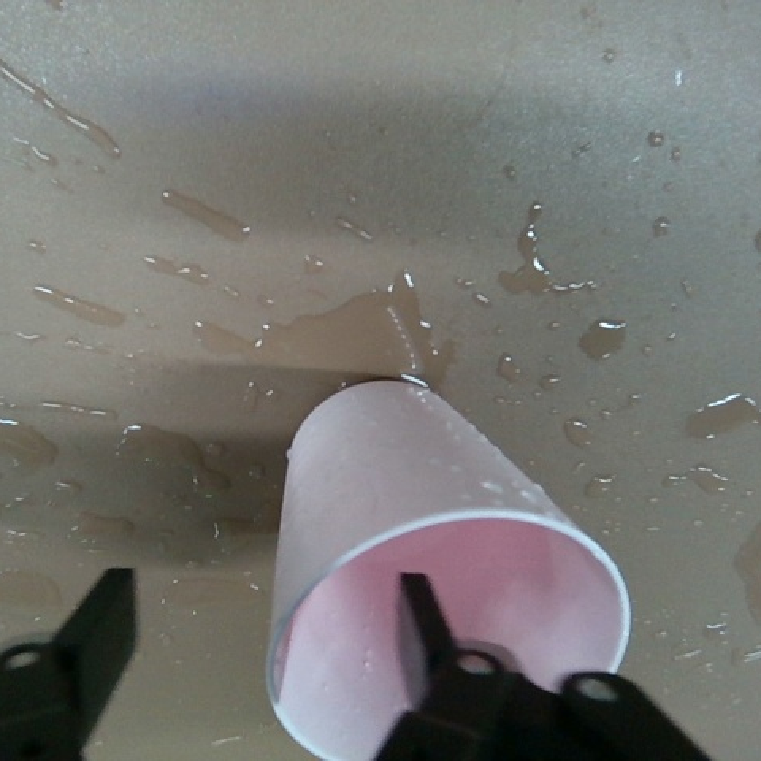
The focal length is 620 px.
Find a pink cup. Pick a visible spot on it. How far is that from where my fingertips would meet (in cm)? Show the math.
Where the fingertips would meet: at (266, 619), depth: about 16.4 cm
Pink cup: at (397, 487), depth: about 12.5 cm
Forward = object depth - fingertip depth = 12.5 - 16.4 = -3.9 cm
Right of the fingertips: about 2.9 cm
Down from the fingertips: about -4.2 cm
Straight-line distance = sqrt(forward^2 + right^2 + down^2) = sqrt((-3.9)^2 + 2.9^2 + (-4.2)^2) = 6.4 cm
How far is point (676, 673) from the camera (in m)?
0.274
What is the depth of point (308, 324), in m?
0.182
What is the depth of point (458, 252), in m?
0.178
